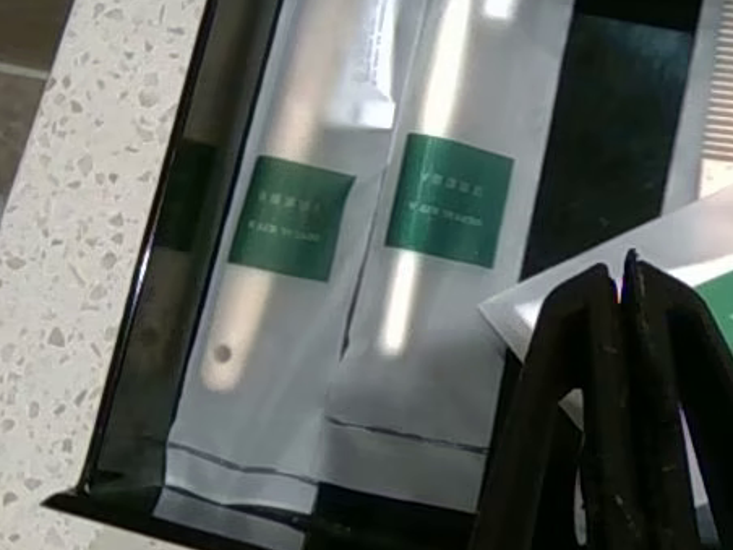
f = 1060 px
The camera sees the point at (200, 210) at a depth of 27.5 cm.
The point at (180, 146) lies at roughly 26.1 cm from the camera.
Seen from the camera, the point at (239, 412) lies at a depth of 26.8 cm.
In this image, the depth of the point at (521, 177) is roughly 26.3 cm.
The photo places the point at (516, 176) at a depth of 26.3 cm.
